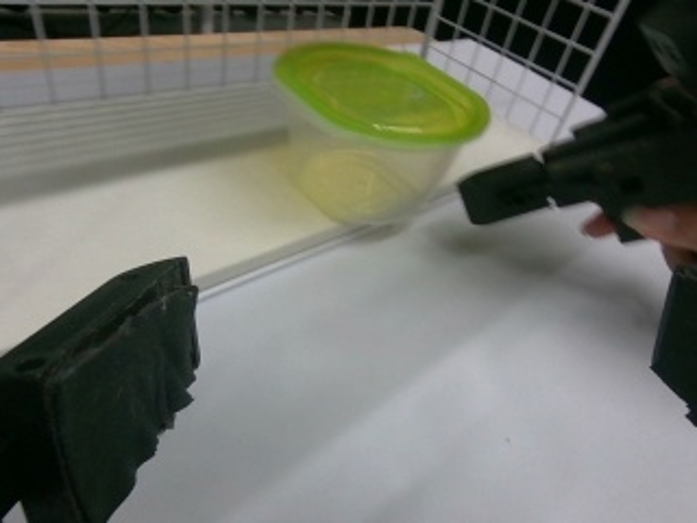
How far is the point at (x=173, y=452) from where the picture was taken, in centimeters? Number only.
16.4
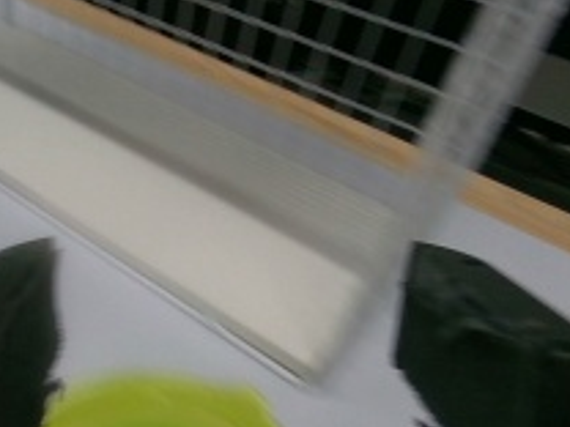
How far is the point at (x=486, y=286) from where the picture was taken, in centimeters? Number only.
8.8
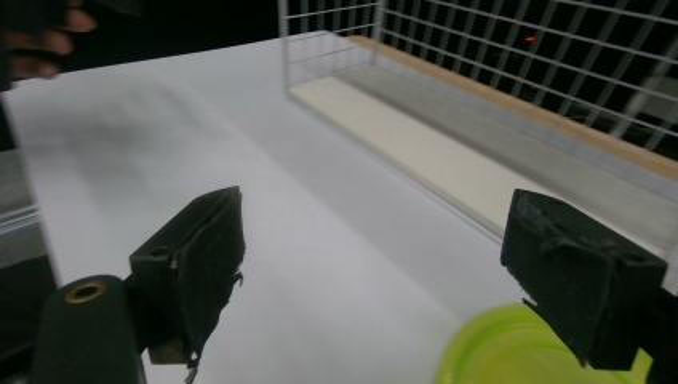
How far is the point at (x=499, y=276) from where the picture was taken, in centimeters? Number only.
25.3
